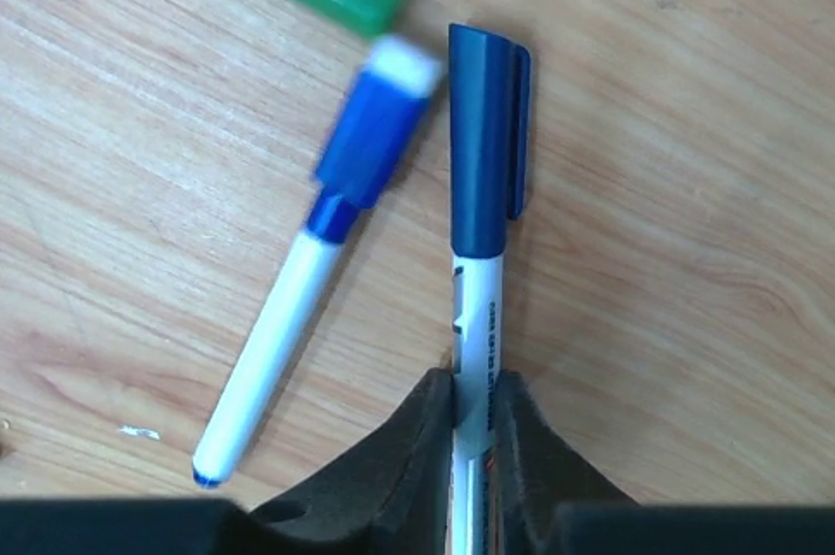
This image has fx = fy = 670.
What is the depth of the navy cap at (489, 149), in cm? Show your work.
Physical span ~ 4.0 cm
Edges: (489, 33), (489, 257)
Span in the image = 257 - 33 = 224 px
Distance = focal length * physical span / span in the image = 670 * 4.0 / 224 = 12.0 cm
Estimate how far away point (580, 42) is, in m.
0.123
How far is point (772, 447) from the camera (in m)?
0.157
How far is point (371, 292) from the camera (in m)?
0.144
